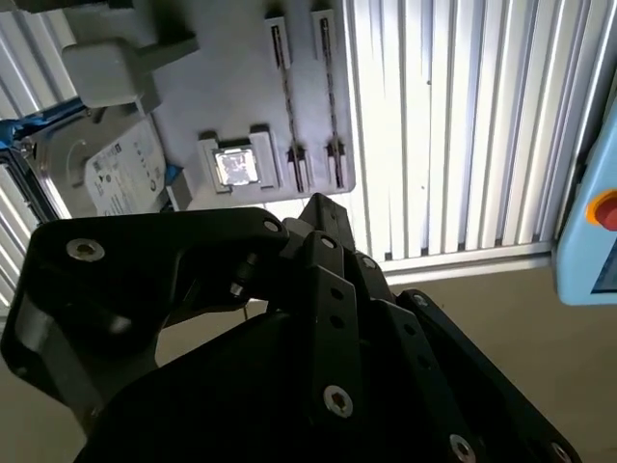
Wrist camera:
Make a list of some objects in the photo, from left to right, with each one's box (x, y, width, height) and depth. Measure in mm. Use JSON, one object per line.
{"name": "silver hard drive", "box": [21, 105, 146, 113], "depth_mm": 262}
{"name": "gray fixture plate", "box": [66, 0, 289, 208], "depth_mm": 317}
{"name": "square CPU chip", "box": [214, 147, 45, 39], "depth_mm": 343}
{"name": "light blue control box", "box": [554, 102, 63, 203], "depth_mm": 377}

